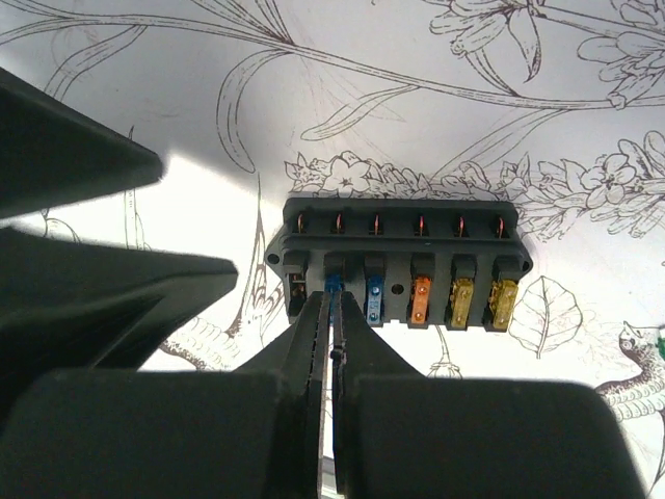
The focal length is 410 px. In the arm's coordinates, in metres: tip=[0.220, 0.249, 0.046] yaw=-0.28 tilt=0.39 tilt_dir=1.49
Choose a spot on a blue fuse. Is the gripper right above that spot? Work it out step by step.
Blue fuse: at (375, 283)
Where the gripper would land: (324, 279)
Offset right in the picture ~ 0.020 m
Offset up in the picture ~ 0.003 m
Picture right, in the arm's axes = (cos(yaw), sin(yaw)) = (cos(-0.28), sin(-0.28)) = (0.961, -0.276)
Picture up, in the arm's axes = (-sin(yaw), cos(yaw)) = (0.276, 0.961)
Move = offset right * picture right + offset up * picture up = 0.020 * (0.961, -0.276) + 0.003 * (0.276, 0.961) = (0.020, -0.003) m
Target = tip + move = (0.220, 0.249) + (0.020, -0.003) = (0.240, 0.246) m
Distance to move = sqrt(0.020**2 + (-0.003)**2) = 0.02022 m
Lined up (within 0.02 m)? 0.02022 >= 0.02, so no
